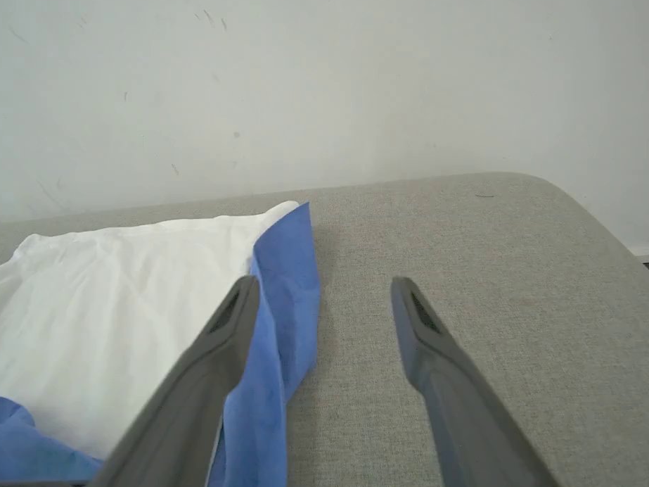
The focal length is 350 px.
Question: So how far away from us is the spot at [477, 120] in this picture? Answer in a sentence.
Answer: The camera is 54.5 cm from the spot at [477, 120].

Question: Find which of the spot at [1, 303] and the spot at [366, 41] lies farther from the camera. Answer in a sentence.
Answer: The spot at [366, 41] is more distant.

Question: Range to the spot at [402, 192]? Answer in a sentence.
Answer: The spot at [402, 192] sits about 44.6 cm away.

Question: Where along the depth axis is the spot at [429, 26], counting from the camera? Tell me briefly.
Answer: Looks like 46.8 cm.

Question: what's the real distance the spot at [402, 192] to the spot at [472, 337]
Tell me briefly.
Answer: 23.5 cm or so.

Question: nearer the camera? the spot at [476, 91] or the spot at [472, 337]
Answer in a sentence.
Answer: The spot at [472, 337] is nearer.

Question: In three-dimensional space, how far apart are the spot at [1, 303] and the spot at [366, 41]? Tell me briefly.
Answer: Just about 52.9 cm.

